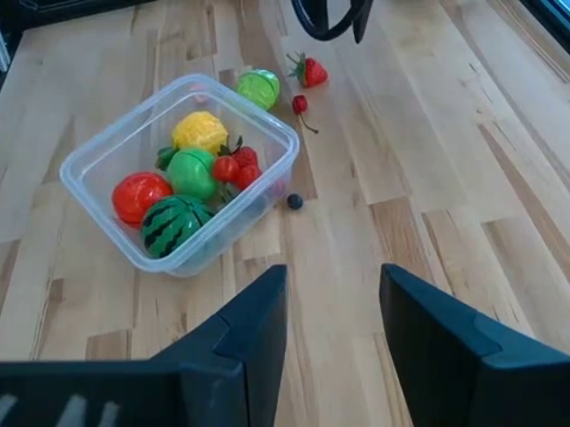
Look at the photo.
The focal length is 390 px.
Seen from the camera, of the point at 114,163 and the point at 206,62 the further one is the point at 206,62.
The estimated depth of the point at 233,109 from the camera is 0.395 metres.
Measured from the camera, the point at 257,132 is 0.384 metres away.
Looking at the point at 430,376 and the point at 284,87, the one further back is the point at 284,87.
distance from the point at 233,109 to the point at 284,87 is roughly 0.118 metres
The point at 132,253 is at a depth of 0.303 metres.
